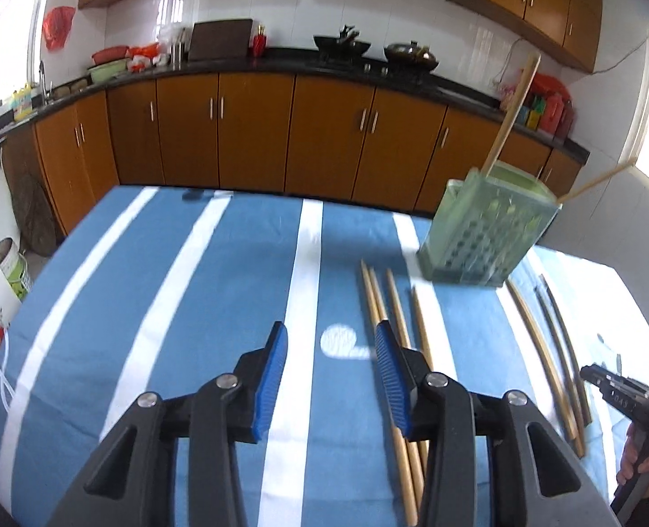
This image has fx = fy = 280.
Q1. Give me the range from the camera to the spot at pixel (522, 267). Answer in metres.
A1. 0.365

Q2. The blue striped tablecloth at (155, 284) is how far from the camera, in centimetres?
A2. 24.5

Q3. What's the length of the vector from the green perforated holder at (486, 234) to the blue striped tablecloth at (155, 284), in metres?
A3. 0.350

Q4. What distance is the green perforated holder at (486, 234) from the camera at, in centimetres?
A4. 25.5

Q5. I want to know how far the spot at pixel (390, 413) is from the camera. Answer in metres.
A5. 0.190

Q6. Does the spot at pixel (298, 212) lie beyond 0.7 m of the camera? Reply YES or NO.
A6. NO

